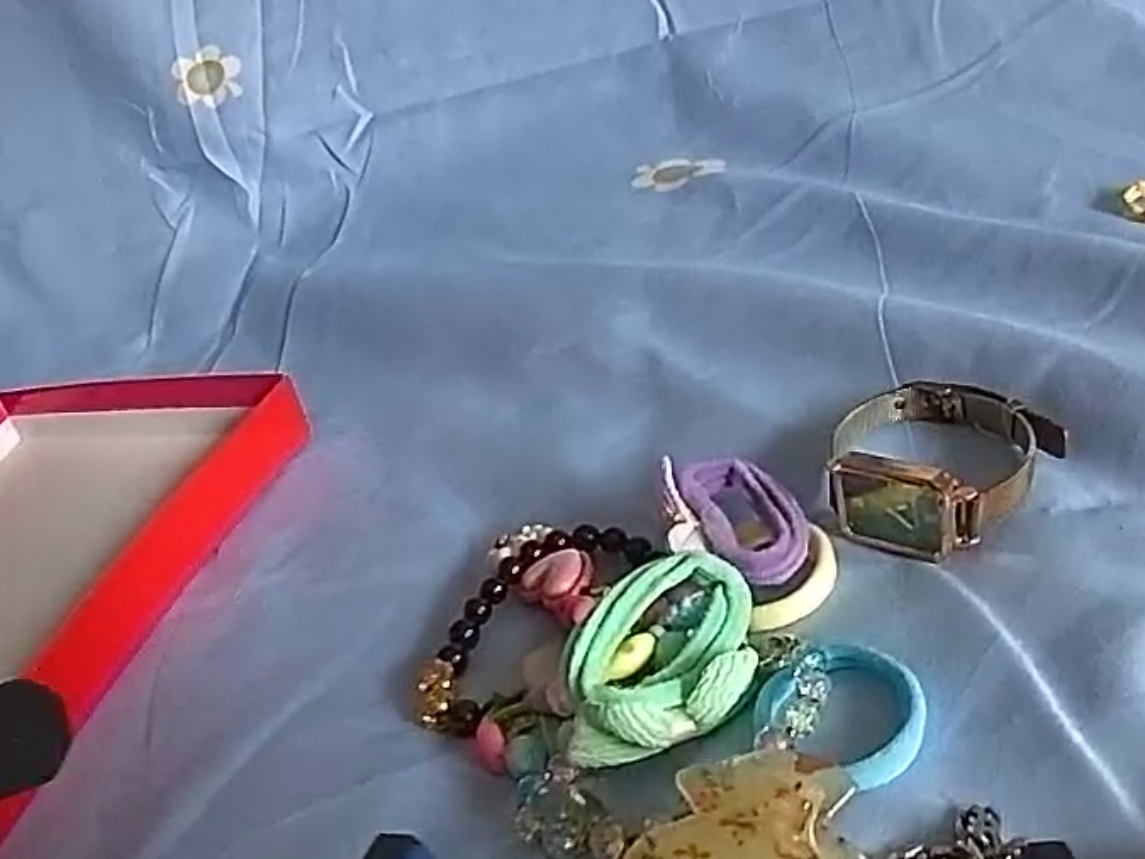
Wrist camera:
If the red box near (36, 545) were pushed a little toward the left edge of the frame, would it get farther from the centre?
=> yes
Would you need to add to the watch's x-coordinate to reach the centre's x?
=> no
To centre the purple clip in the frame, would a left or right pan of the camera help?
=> right
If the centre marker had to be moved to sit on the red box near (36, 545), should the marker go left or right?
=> left
